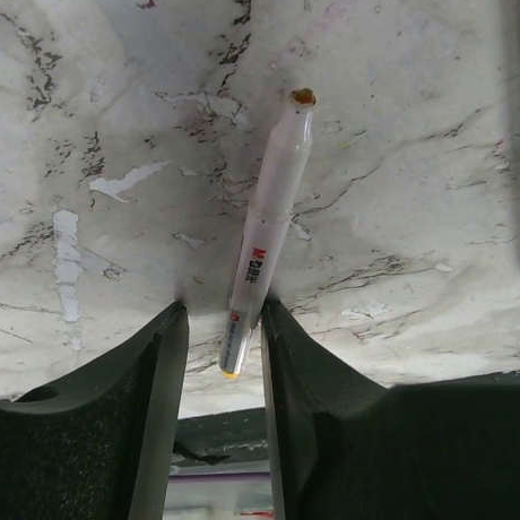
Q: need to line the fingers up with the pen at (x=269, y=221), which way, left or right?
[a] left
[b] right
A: b
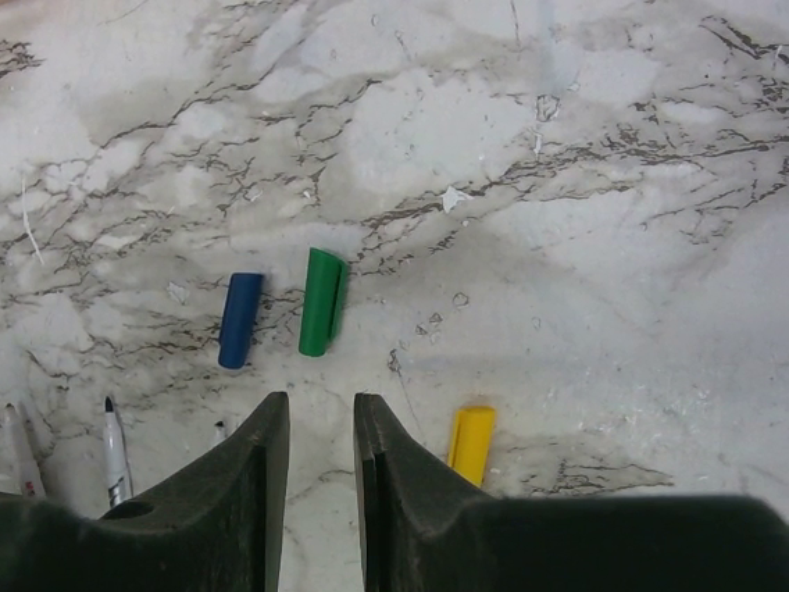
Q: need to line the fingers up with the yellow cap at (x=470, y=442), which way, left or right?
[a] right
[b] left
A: a
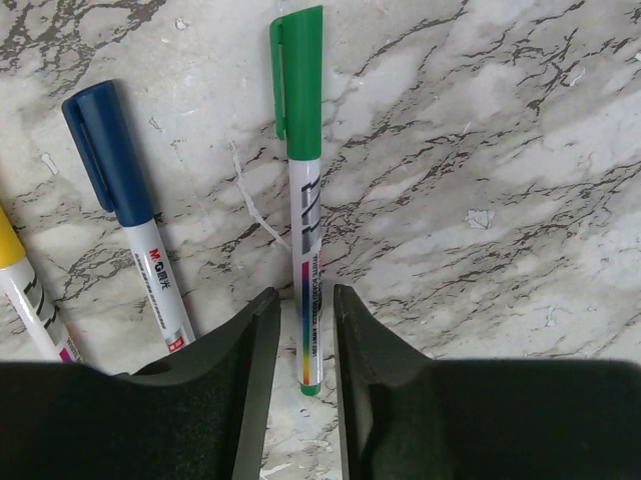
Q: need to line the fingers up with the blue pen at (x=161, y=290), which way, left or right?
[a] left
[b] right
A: a
